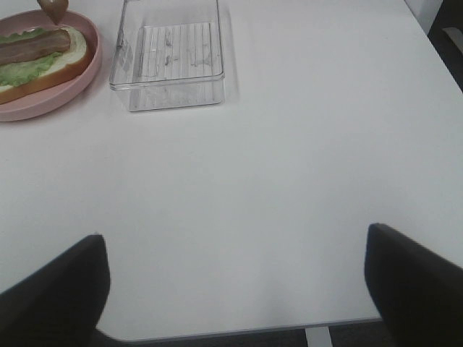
1. Quick sanity check: is the plate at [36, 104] closer than 200 mm to the end effector tips? Return JSON.
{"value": false}
